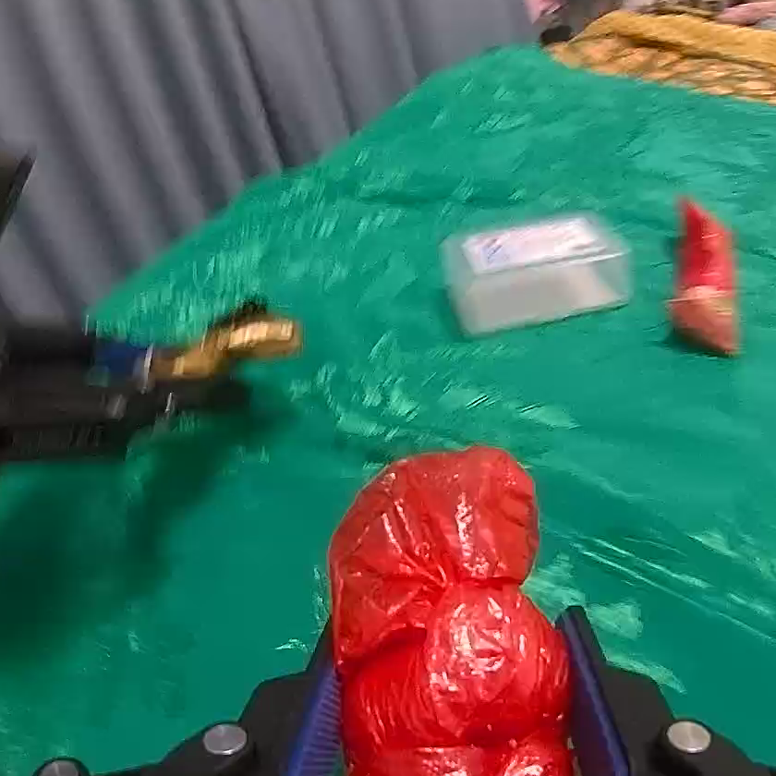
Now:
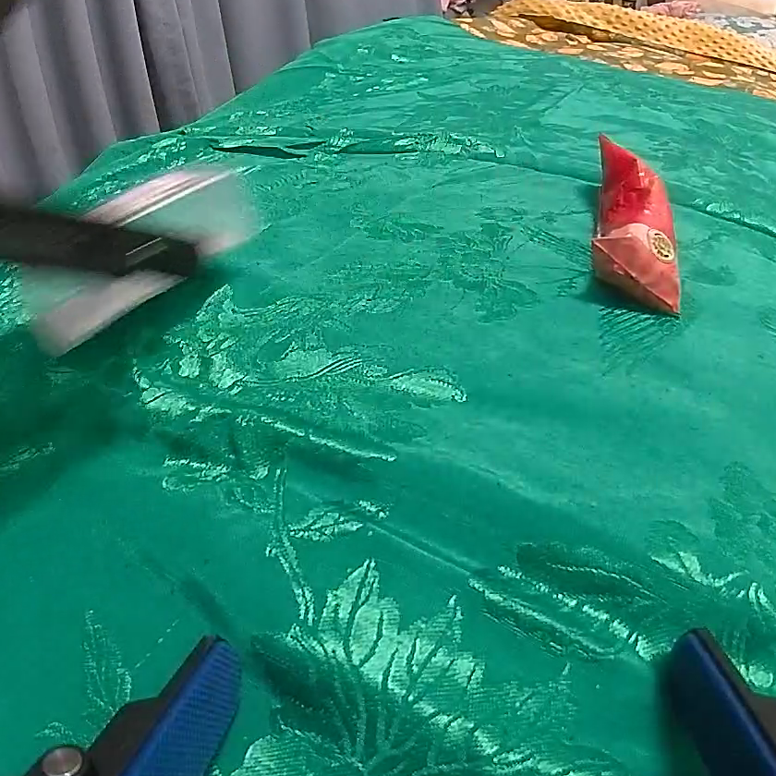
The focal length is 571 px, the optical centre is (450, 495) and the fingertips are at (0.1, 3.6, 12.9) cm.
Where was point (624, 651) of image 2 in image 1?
[671, 588]
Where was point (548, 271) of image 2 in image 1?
[637, 321]
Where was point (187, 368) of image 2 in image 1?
[370, 398]
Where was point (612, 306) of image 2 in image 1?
[685, 351]
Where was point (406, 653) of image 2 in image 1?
[533, 588]
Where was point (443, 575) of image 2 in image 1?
[559, 540]
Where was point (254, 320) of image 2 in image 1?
[418, 361]
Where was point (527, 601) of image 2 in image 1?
[611, 558]
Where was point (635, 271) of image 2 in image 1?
[700, 325]
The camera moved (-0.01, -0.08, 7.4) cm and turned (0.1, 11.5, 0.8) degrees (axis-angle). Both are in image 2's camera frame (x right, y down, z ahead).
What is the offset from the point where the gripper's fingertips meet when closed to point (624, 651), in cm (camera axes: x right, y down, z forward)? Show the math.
In image 1: (671, 588)
Lens distortion: too large to triangulate
Estimated depth ≈ 11.2 cm
Right of the camera ≈ 3.6 cm
Down from the camera ≈ 3.3 cm
From the fingertips = (right, down, depth) − fingertips = (3.6, 3.3, 11.2) − (0.1, 3.6, 12.9) = (3.5, -0.3, -1.7) cm
Is that point where the fingertips would close? maybe
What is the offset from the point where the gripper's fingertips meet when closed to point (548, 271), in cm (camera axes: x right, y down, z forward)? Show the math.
In image 1: (637, 321)
Lens distortion: significant, but it mostly cancels in the depth
Without the rotation = (637, 321) rotated by (-0.1, -11.5, -0.8) degrees = (514, 328)
Disparity in y = 328 − 271 = 57 px
Pixels from centre = 328 − 495 = -167 px
Depth = (focal length × move down − pixels from centre × move ahead) ÷ disparity = (571 × (-0.08) − (-167) × 7.4) ÷ 57 = (-45.68 − (-1235.8)) ÷ 57 = 1190.12 ÷ 57 = 20.9 cm
Right of the camera ≈ 3.8 cm
Down from the camera ≈ -8.8 cm
From the fingertips = (right, down, depth) − fingertips = (3.8, -8.8, 20.9) − (0.1, 3.6, 12.9) = (3.7, -12.4, 8.0) cm
Is that point where the fingertips would close? no
